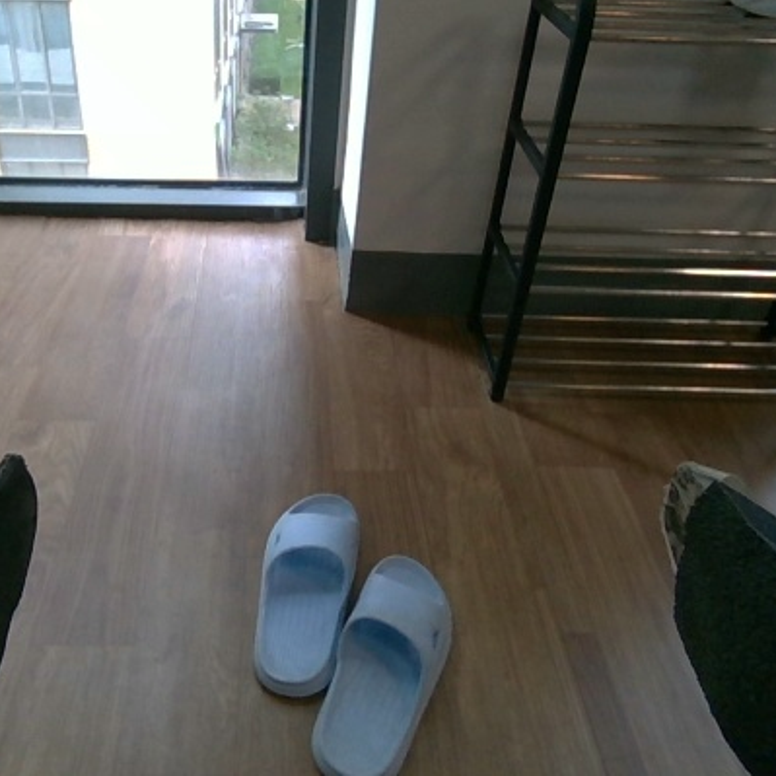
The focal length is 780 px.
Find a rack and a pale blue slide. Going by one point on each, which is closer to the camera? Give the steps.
Rack: at (708, 349), depth ≈ 108.0 cm
Pale blue slide: at (316, 537), depth ≈ 74.7 cm
Depths: 74.7 < 108.0
Answer: pale blue slide
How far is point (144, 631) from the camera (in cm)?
71.4
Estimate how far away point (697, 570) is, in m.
0.090
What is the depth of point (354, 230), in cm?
110.4
